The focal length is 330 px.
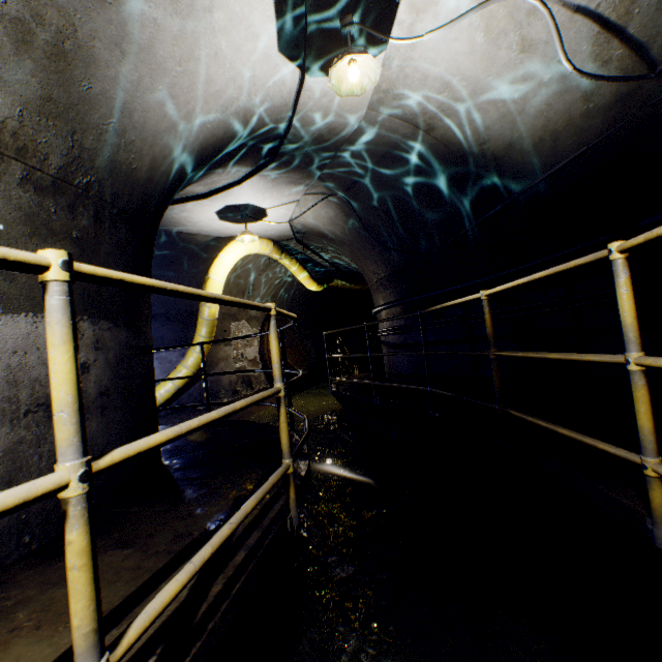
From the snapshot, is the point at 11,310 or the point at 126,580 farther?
the point at 11,310

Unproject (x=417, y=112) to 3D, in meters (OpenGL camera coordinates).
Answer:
(1.05, 2.67, -4.04)

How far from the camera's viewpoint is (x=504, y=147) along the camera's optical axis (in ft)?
12.3

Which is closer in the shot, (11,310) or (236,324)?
(11,310)

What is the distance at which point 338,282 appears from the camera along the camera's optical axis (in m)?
13.9

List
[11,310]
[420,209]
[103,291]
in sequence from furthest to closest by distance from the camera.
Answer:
[420,209] → [103,291] → [11,310]

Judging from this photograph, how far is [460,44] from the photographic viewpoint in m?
3.12

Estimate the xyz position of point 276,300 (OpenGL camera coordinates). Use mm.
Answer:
(-2048, 1151, -12484)

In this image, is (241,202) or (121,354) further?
(241,202)

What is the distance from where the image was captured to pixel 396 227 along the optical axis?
5961mm

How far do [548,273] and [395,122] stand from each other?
133 inches

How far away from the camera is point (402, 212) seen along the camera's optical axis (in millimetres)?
5660

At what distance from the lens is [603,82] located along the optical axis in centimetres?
264

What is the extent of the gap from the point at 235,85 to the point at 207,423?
3378 mm

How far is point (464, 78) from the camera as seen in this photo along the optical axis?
3396 millimetres

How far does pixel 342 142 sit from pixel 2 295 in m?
4.21

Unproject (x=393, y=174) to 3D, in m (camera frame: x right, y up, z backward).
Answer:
(0.97, 2.43, -5.13)

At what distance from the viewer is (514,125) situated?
11.4ft

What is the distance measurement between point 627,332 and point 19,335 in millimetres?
3171

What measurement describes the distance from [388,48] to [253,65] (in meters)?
1.37

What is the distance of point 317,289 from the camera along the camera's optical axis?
11.4m

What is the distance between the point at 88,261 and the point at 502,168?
433cm

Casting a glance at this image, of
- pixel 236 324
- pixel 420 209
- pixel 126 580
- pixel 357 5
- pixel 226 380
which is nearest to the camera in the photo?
pixel 126 580
